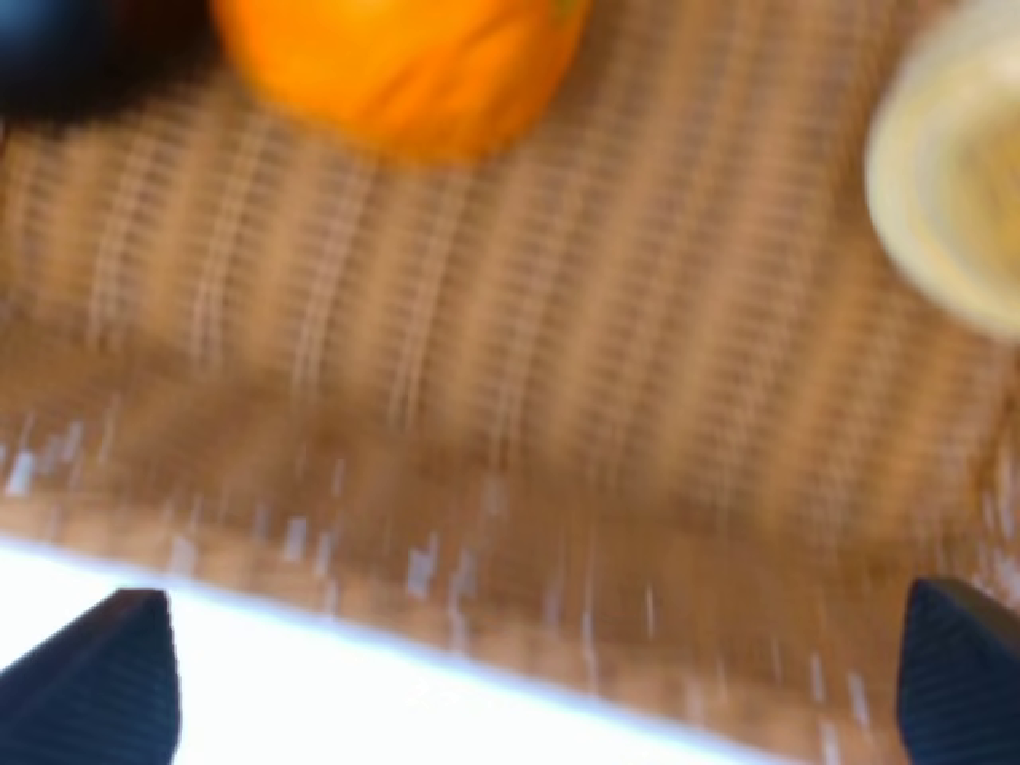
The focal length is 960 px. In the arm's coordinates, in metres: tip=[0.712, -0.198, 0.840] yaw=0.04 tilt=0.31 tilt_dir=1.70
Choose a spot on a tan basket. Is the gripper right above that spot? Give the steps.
Tan basket: at (596, 413)
Going straight down, the gripper lands at: (539, 486)
Gap right in the image ≈ 0.015 m
Gap up in the image ≈ 0.015 m
Image right, in the arm's axes = (cos(yaw), sin(yaw)) = (cos(0.04), sin(0.04)) = (0.999, 0.040)
Image up, in the arm's axes = (-sin(yaw), cos(yaw)) = (-0.040, 0.999)
Move = gap right × image right + gap up × image up = 0.015 × (0.999, 0.040) + 0.015 × (-0.040, 0.999) = (0.014, 0.016) m
New position = tip + move = (0.712, -0.198) + (0.014, 0.016) = (0.726, -0.182) m
Distance to move = √(0.014² + 0.016²) = 0.021 m
Lined up (within 0.02 m)? 0.021 ≥ 0.02, so no
